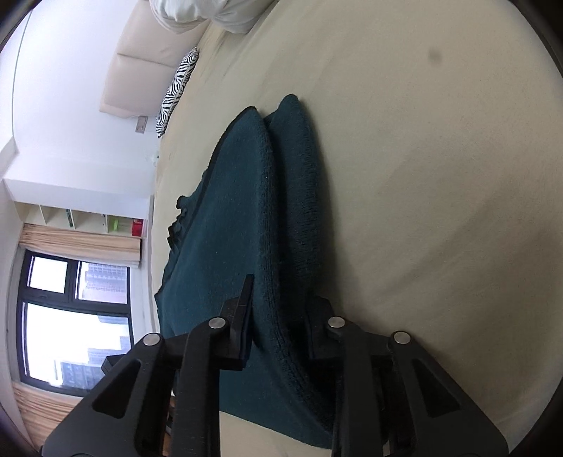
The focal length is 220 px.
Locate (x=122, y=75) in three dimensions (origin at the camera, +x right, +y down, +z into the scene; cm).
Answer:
(-109.8, -109.1, 99.5)

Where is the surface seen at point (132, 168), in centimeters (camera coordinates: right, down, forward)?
(-138.1, -56.2, 174.6)

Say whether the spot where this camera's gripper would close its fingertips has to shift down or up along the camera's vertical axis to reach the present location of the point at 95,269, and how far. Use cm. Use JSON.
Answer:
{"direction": "down", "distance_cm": 45.3}

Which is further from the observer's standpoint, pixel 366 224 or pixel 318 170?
pixel 318 170

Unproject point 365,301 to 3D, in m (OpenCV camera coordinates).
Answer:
(0.037, 0.031, 0.081)

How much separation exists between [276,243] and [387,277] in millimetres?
54

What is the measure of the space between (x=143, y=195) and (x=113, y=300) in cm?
123.5

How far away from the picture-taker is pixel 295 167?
117mm

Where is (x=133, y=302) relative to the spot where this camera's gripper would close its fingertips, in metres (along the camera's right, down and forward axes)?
(-1.512, 0.782, 1.746)

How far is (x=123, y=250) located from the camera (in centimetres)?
196.9

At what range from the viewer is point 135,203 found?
1745mm

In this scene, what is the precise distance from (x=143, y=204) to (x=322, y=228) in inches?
83.49

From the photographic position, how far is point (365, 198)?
8.5cm

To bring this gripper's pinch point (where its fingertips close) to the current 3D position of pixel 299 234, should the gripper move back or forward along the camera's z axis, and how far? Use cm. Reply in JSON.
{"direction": "back", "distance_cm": 2.4}

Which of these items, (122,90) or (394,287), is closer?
(394,287)

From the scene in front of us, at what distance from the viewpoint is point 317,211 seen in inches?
4.12

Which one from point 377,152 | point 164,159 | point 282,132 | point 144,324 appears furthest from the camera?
point 144,324

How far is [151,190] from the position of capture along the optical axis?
5.959 feet

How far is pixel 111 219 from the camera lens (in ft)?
6.14

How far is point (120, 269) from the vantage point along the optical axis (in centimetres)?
203.7

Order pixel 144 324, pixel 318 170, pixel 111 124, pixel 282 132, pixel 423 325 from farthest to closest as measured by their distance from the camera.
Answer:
pixel 144 324, pixel 111 124, pixel 282 132, pixel 318 170, pixel 423 325

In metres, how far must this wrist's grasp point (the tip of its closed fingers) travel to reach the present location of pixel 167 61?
1.65

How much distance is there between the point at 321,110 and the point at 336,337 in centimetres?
11.4

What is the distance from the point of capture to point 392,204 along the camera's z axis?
0.07 metres

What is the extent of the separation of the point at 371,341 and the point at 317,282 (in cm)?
4.1

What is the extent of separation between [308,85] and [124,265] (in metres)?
2.57

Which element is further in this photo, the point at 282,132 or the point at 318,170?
the point at 282,132
